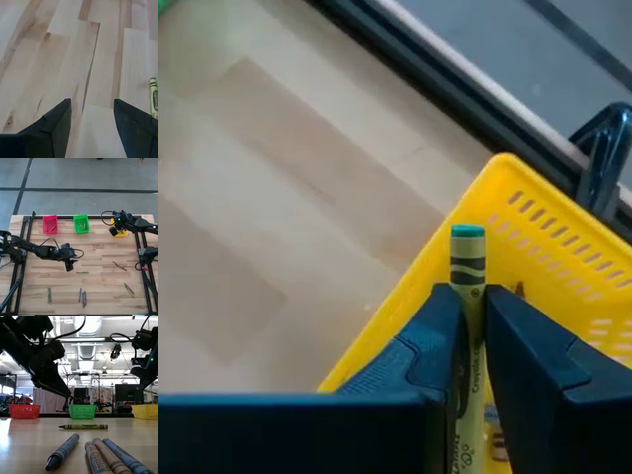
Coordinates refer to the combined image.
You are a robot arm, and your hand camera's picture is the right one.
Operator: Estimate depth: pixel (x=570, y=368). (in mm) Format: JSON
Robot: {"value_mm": 63}
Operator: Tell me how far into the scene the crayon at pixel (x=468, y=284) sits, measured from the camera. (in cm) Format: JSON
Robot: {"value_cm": 10.4}
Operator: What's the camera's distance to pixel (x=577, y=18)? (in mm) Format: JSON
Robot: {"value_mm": 1380}
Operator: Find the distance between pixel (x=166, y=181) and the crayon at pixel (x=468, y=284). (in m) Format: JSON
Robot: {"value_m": 0.186}
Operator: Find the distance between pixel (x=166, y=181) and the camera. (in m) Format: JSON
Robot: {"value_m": 0.228}
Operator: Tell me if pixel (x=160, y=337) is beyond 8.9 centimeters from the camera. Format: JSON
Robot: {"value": true}
